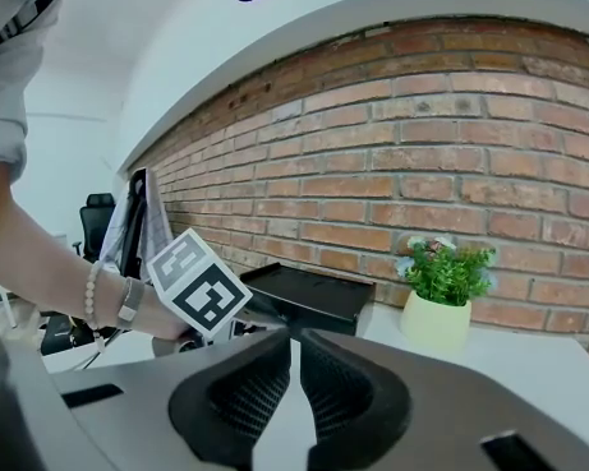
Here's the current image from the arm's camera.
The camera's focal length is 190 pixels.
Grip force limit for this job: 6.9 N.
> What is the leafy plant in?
The leafy plant is in a pale yellow pot.
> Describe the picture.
A wide-angle view past dark gripper fingers shows a person's arm, a black-and-white marker cube, a black tray and a potted plant in front of a brick wall.
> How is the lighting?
The scene is brightly lit, with the white surfaces looking slightly washed out.
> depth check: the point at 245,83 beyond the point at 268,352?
Yes
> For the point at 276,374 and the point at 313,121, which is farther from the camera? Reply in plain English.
I'd go with the point at 313,121.
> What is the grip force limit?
6.9 N
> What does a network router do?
Forwards data between networks
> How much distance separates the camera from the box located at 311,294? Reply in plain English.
The depth is 337 millimeters.
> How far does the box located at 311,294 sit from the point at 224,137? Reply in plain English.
Estimated: 693 millimeters.
